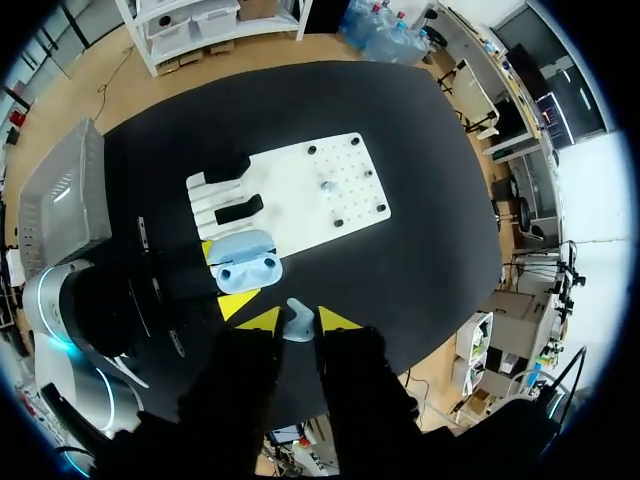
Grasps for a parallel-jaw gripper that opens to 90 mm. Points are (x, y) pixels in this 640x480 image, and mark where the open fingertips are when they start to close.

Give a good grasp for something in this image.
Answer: [[327, 198], [331, 178]]

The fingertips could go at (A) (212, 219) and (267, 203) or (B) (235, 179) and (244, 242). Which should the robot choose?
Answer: A

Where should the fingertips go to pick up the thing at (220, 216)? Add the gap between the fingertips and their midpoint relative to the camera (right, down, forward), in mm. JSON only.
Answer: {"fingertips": [[212, 216], [268, 208]], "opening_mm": 79, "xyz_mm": [-92, -29, 280]}

